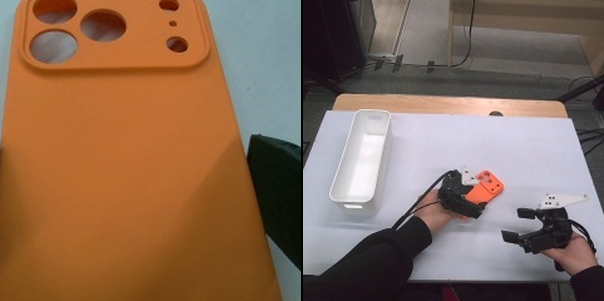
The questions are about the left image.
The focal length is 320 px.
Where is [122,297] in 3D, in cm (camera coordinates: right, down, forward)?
(-0.7, 3.3, 7.1)

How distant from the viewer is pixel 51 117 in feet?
0.29

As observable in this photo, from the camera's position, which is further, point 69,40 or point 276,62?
point 276,62

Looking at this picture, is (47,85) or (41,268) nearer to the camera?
(41,268)

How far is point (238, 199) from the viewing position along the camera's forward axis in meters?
0.09

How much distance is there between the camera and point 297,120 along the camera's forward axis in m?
0.13

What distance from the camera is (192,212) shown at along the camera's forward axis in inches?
3.26

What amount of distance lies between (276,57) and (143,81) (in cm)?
7.0

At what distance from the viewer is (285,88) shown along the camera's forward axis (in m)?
0.13

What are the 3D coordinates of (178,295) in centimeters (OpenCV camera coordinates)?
(0.6, 3.3, 7.4)

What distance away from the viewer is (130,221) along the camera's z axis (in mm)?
79

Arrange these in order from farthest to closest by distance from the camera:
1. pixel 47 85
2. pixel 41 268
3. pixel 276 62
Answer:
pixel 276 62, pixel 47 85, pixel 41 268

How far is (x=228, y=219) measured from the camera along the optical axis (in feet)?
0.28

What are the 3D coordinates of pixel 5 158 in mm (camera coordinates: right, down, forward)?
(-39, 2, 80)

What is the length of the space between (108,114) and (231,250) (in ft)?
0.15

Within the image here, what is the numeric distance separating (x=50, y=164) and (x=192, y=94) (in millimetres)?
47

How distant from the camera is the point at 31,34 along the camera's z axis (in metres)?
0.10

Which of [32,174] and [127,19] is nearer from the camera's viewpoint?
[32,174]

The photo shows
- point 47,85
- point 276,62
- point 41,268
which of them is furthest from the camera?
point 276,62

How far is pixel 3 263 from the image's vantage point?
0.227ft
